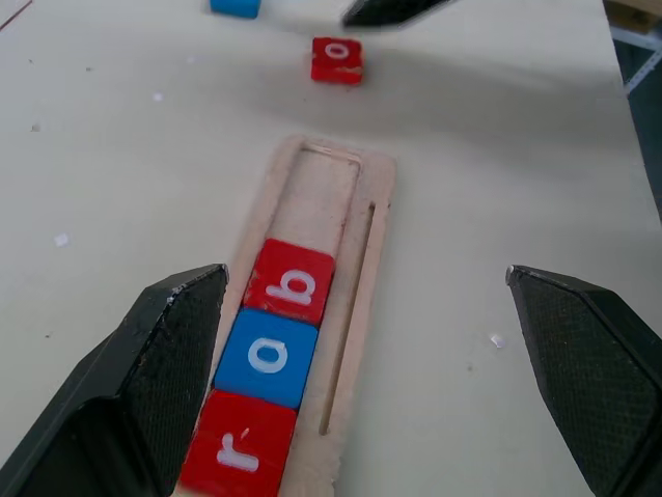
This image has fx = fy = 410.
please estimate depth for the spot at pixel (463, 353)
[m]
I'd say 0.166 m.
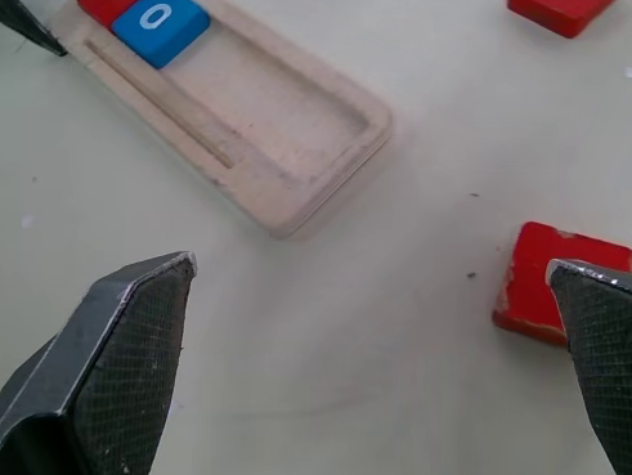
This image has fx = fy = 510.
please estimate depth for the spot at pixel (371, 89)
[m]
I'd say 0.191 m.
